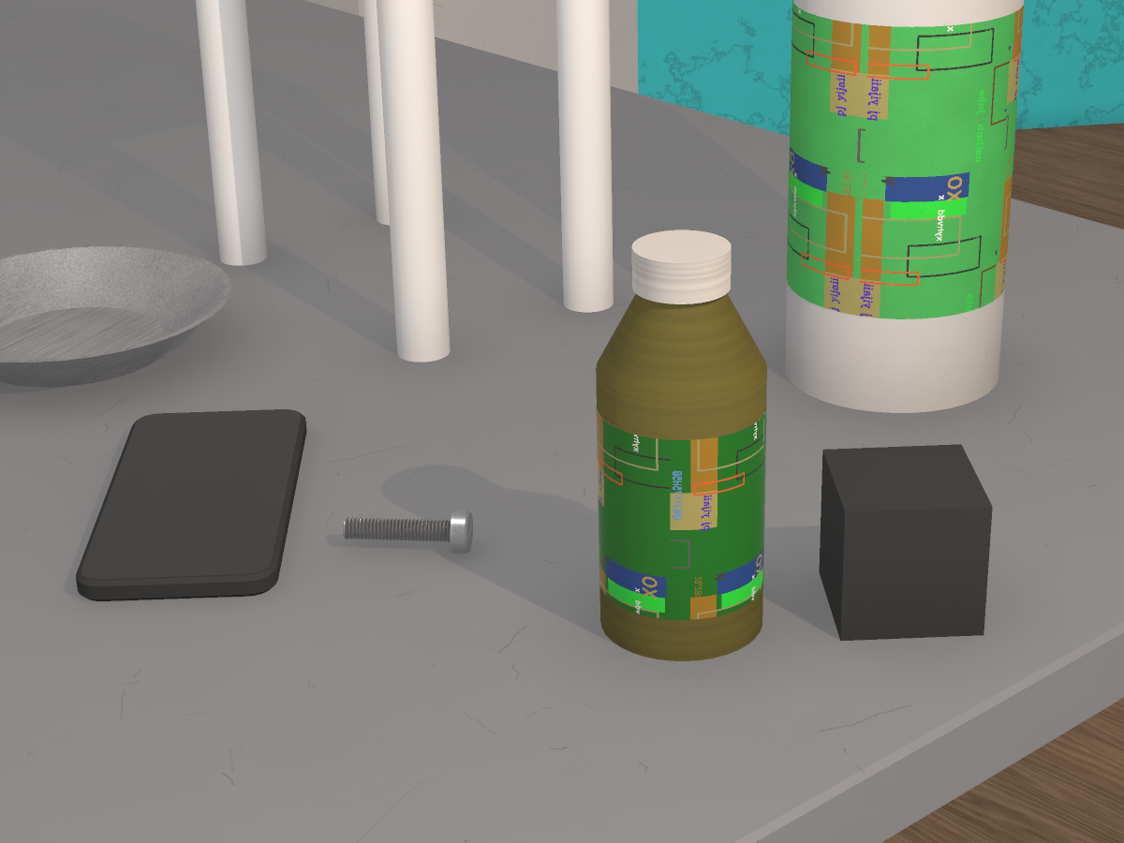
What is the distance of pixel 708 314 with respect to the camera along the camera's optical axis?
0.63 metres

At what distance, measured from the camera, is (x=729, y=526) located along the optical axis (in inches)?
25.64

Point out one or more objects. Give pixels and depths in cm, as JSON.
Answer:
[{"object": "cube", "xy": [904, 542], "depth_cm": 66.2}, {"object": "phone", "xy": [196, 507], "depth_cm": 75.6}]

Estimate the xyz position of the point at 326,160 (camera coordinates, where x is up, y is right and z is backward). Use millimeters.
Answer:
(144, -130, -1164)

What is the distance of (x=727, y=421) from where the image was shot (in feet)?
2.09

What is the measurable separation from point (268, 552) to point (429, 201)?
0.20 m

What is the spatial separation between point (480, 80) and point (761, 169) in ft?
0.82

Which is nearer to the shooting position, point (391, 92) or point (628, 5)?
point (391, 92)

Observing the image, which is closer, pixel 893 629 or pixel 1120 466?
pixel 893 629

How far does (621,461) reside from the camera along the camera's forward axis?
64.7 cm

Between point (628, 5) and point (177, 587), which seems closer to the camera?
point (177, 587)

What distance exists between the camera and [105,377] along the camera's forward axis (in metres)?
0.88

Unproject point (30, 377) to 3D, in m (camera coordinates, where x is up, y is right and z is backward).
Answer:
(0.018, -0.219, -0.871)

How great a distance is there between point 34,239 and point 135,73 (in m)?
0.32

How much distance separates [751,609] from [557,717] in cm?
7.6

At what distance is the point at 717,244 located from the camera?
0.64 metres

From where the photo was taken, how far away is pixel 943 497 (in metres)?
0.66

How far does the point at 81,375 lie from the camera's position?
873mm
